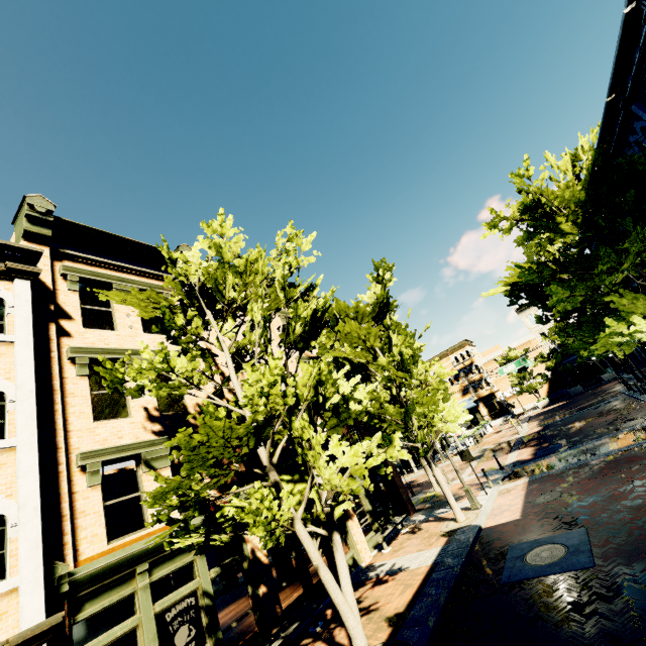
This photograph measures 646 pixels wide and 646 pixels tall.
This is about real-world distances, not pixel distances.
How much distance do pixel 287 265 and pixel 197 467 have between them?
20.6 feet

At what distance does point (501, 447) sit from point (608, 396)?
410 inches

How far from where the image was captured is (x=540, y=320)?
97.8 feet

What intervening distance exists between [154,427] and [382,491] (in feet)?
38.4

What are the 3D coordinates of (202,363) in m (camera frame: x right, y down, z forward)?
(-4.56, 1.54, 12.20)

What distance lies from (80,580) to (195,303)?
22.5 feet

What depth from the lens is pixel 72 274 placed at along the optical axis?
10.4m

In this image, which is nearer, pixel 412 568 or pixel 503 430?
pixel 412 568

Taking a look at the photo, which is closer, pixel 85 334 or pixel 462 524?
pixel 85 334

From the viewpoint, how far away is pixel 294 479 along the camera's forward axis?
8664 millimetres

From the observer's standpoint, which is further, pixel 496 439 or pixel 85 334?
pixel 496 439

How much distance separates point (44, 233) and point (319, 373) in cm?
972

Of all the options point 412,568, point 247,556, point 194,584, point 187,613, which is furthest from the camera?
point 187,613

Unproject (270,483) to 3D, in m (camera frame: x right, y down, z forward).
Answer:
(-1.18, 3.58, 7.18)

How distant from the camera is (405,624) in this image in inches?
296

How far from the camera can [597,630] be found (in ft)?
17.1

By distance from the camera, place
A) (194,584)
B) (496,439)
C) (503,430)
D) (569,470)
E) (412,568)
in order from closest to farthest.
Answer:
(194,584) < (412,568) < (569,470) < (496,439) < (503,430)

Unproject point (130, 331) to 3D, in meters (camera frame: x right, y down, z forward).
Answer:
(-6.55, 0.29, 11.01)

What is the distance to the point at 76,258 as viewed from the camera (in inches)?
432

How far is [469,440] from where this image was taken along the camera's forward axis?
33438 mm

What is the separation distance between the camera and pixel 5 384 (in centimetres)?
712

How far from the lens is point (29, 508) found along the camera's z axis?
625cm

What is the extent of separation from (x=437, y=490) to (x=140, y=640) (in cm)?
1698
